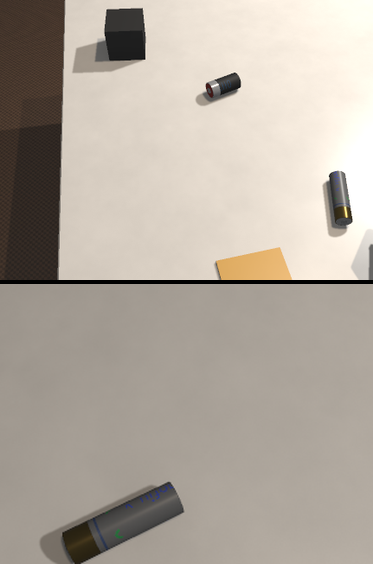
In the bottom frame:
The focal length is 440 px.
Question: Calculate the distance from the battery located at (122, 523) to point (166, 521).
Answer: 3.3 centimetres

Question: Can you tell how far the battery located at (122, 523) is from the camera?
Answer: 25.4 centimetres

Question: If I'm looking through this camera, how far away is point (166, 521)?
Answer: 27.5 centimetres

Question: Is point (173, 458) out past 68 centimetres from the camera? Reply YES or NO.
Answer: NO

